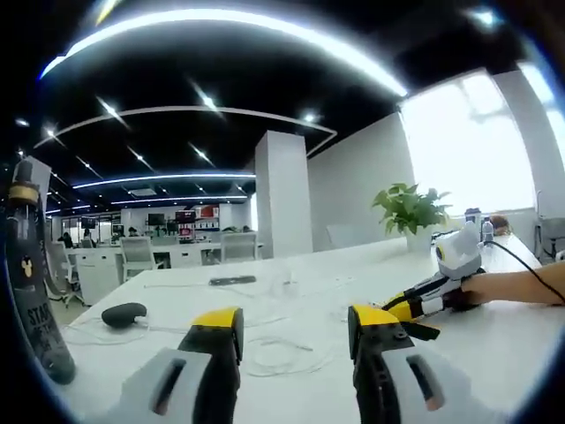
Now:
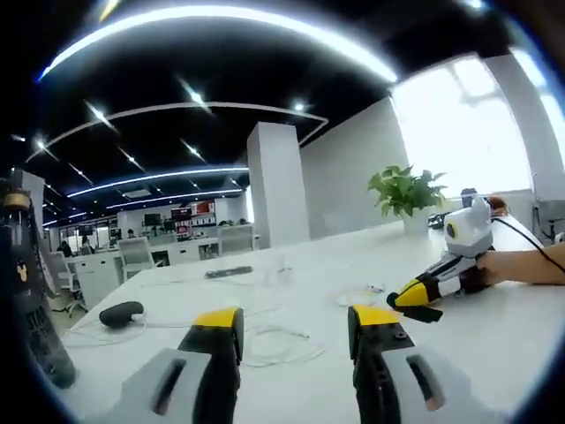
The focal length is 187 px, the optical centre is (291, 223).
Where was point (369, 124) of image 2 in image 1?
[377, 138]
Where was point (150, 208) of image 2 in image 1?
[155, 208]
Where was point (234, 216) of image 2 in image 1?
[238, 223]
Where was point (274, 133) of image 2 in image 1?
[283, 143]
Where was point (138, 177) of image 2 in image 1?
[144, 175]
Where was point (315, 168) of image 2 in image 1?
[322, 179]
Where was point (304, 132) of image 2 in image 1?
[312, 143]
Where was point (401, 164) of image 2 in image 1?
[407, 181]
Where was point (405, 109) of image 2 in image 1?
[414, 125]
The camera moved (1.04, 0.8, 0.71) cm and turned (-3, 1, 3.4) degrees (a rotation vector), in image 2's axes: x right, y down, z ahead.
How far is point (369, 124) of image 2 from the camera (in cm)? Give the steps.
In image 1: (377, 138)
Lens distortion: too large to triangulate
Depth: about 232.5 cm
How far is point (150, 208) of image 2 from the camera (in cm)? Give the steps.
In image 1: (155, 208)
Lens distortion: too large to triangulate
Depth: about 415.7 cm
